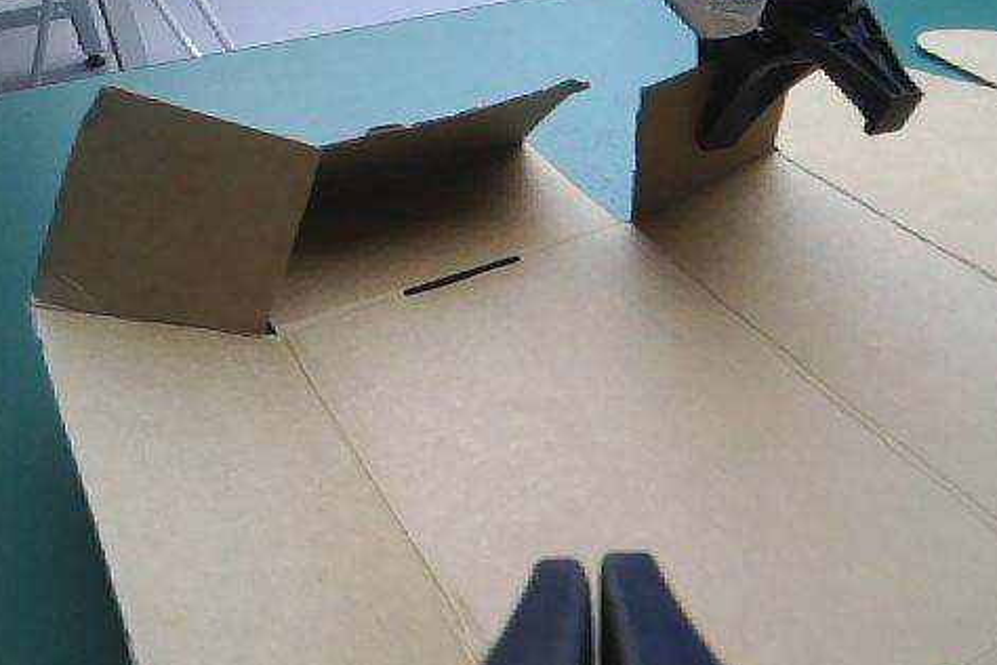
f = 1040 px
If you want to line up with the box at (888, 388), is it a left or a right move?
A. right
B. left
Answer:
A. right
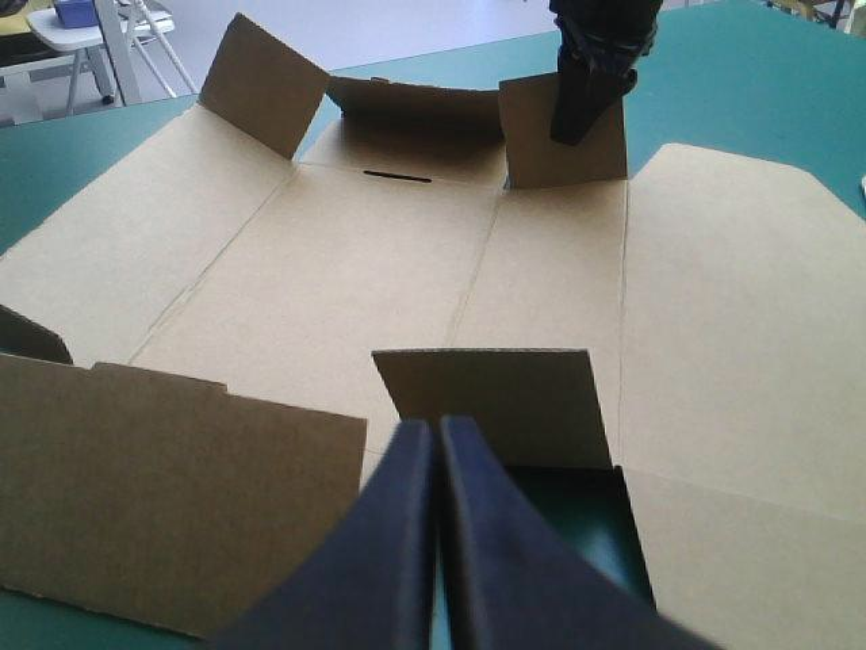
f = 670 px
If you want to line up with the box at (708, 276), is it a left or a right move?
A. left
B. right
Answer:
B. right
